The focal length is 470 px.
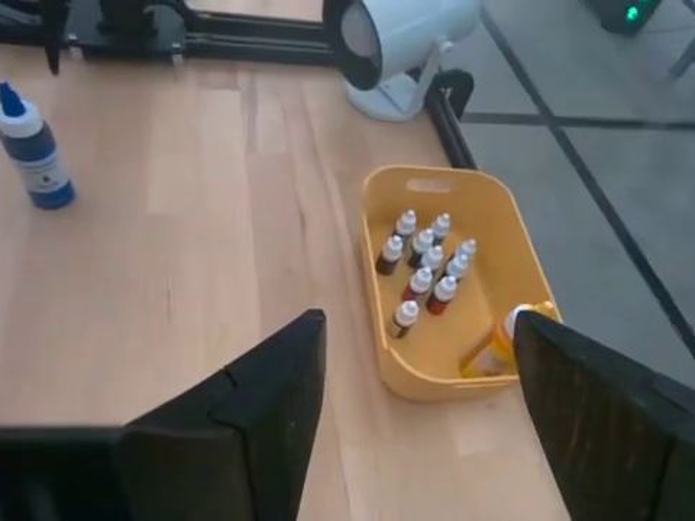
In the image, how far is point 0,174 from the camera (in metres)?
0.436

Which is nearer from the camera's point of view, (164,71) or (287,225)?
(287,225)

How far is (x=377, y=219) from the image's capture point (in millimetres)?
460

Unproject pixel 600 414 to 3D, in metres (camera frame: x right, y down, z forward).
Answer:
(0.038, 0.023, 0.068)

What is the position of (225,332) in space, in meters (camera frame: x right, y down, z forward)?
(-0.100, 0.059, 0.393)

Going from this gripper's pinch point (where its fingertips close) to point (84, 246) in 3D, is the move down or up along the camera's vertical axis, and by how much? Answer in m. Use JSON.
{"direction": "up", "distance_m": 0.029}

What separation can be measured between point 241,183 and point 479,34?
2405 mm

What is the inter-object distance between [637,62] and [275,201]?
2997 mm

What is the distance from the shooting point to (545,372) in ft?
0.282

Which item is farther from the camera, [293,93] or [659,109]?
[659,109]

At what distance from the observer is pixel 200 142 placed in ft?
1.654

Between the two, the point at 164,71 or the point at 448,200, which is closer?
the point at 448,200

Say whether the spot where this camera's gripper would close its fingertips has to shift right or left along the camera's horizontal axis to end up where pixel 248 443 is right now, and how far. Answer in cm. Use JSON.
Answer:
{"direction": "left", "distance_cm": 2.9}

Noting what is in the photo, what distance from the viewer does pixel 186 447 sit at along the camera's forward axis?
48 mm

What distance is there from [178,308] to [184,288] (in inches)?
0.79

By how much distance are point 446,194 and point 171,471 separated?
1.413ft

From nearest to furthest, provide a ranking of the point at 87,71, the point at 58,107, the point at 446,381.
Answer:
the point at 446,381 < the point at 58,107 < the point at 87,71

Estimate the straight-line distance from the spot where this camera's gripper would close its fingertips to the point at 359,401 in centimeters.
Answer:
28.9

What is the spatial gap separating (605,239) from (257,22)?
5.223ft

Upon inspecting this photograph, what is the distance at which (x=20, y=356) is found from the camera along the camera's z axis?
35.2cm

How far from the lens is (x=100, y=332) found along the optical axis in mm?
373

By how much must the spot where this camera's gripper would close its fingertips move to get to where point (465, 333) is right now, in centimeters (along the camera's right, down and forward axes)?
(9.4, 5.0, 32.1)

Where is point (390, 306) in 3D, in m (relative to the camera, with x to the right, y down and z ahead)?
(0.040, 0.042, 0.432)

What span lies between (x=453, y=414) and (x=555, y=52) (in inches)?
105.68

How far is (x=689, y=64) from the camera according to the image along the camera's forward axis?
2718mm

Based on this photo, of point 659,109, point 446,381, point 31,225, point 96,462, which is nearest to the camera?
point 96,462

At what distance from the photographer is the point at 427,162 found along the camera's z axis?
1.826 ft
